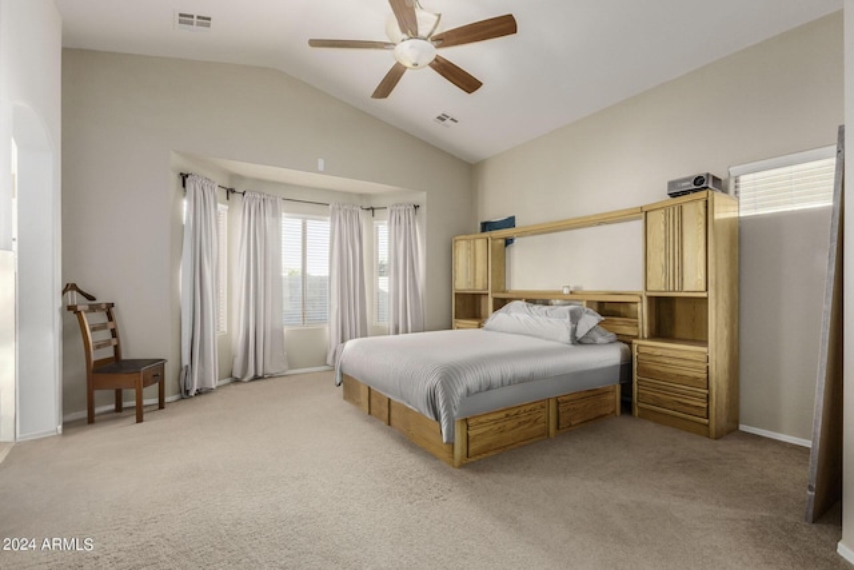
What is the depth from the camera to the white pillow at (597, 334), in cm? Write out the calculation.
Opposite edges: (578, 339), (617, 339)
Physical size parallel to the image plane ≈ 36.2 cm
Apparent size = 617 − 578 = 39 px
Focal length ≈ 390 px
Depth = focal length × physical size ÷ apparent size = 390 × 36.2 ÷ 39 = 362.0 cm
